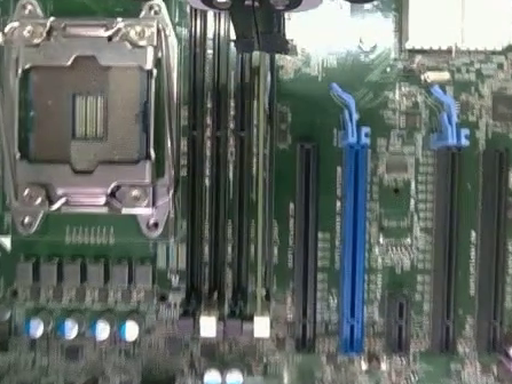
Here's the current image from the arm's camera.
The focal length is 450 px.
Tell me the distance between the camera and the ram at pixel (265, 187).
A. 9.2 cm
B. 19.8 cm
B. 19.8 cm
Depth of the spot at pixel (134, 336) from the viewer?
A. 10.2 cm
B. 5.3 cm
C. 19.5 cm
C. 19.5 cm
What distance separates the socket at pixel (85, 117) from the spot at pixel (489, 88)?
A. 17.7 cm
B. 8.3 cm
A. 17.7 cm
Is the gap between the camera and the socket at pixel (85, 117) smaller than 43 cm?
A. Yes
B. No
A. Yes
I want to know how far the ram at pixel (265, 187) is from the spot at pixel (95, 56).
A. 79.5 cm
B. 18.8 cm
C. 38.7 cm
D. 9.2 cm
D. 9.2 cm
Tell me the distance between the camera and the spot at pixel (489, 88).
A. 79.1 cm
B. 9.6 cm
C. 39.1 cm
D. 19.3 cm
D. 19.3 cm
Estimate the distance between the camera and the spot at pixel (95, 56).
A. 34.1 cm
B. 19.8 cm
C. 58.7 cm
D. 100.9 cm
B. 19.8 cm
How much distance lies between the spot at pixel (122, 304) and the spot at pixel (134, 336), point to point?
1.6 cm
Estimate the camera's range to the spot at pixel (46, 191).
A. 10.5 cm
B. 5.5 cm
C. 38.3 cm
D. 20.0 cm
D. 20.0 cm
